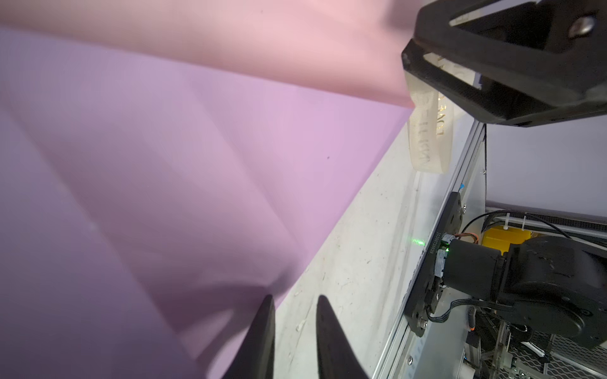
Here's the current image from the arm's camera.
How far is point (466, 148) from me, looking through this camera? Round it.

Around 36 centimetres.

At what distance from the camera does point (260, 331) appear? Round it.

Point (260, 331) sits about 7 centimetres away.

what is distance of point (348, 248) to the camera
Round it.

16 centimetres or so.

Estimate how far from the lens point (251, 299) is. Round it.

About 11 centimetres.

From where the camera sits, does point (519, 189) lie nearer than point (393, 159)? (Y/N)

N

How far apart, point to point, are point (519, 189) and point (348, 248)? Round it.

They're about 59 centimetres apart.

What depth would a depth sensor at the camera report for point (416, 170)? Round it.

About 23 centimetres from the camera.

